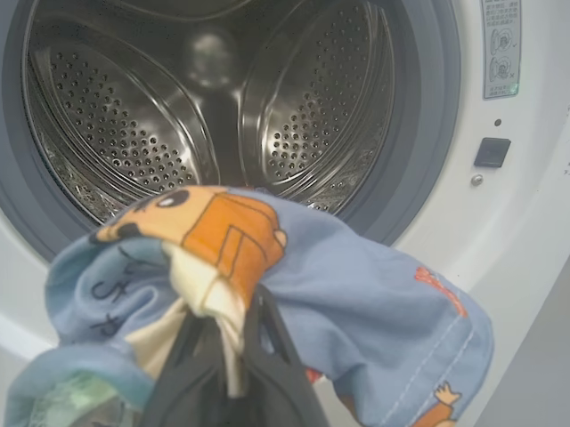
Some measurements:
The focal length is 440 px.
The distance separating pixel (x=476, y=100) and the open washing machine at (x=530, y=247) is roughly 0.137 m.
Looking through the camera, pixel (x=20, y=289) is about 0.329 m away.
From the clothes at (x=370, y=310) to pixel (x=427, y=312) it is 0.017 m.
